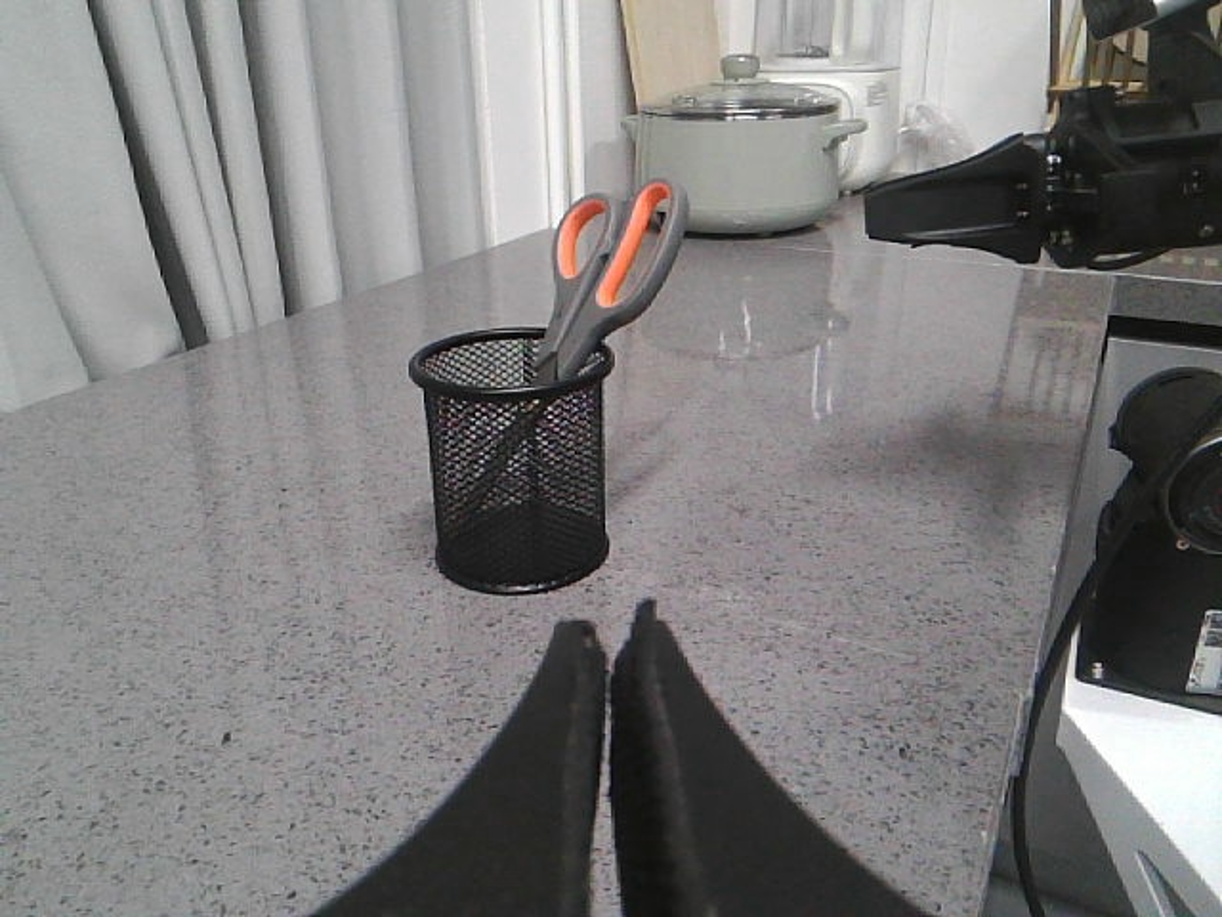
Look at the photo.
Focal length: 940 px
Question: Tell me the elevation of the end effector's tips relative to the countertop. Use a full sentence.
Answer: To bring its tips level with the countertop, the hand must descend 16 centimeters.

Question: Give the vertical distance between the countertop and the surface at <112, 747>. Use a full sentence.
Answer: The surface at <112, 747> is 0 centimeters above the countertop.

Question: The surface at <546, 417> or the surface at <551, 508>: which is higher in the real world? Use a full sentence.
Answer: The one that's higher is the surface at <546, 417>.

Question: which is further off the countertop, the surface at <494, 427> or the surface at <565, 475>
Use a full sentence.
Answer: Of the surface at <494, 427> and the surface at <565, 475>, the surface at <494, 427> is higher.

